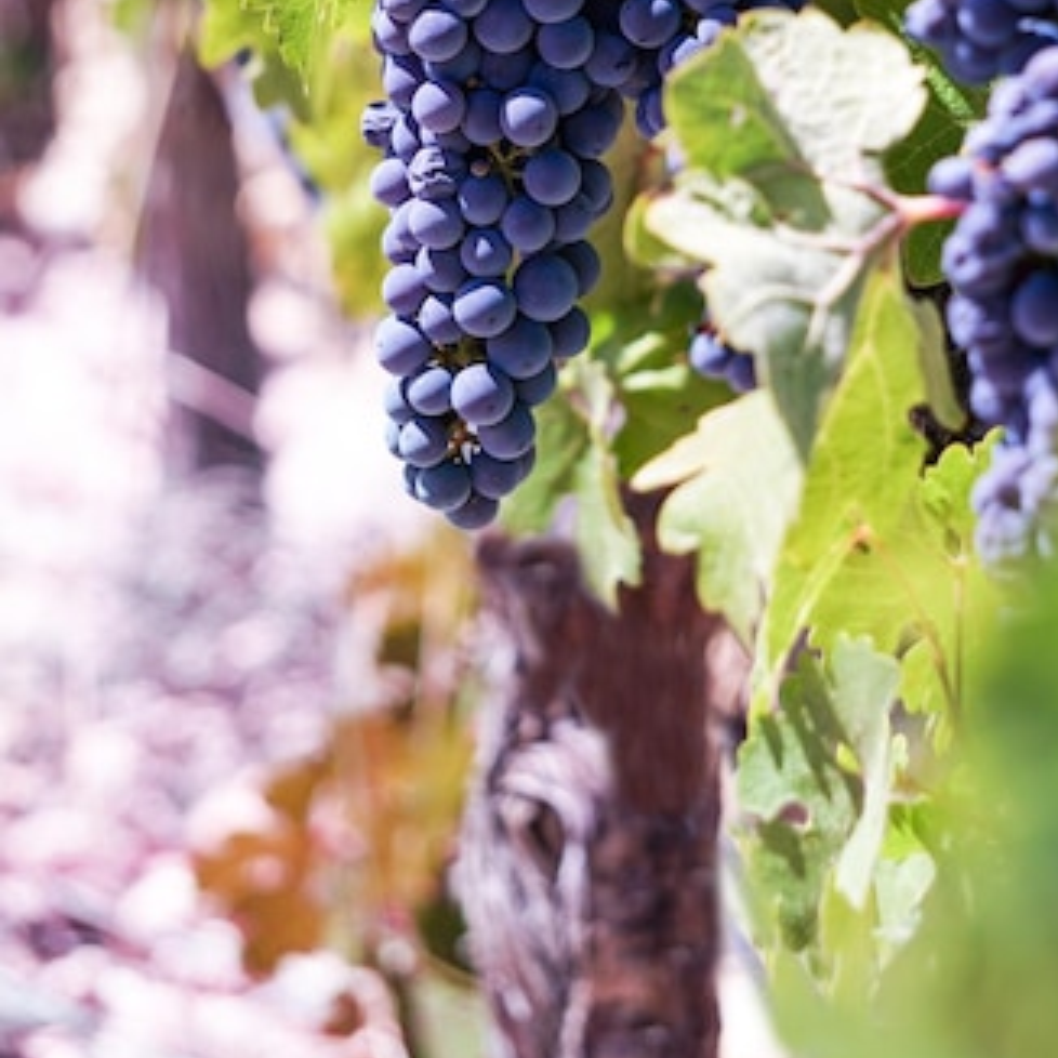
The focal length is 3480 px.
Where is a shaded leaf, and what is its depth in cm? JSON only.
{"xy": [787, 189], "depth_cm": 64.0}
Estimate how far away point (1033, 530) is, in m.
0.607
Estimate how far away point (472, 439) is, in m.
0.742
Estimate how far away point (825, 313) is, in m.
0.636
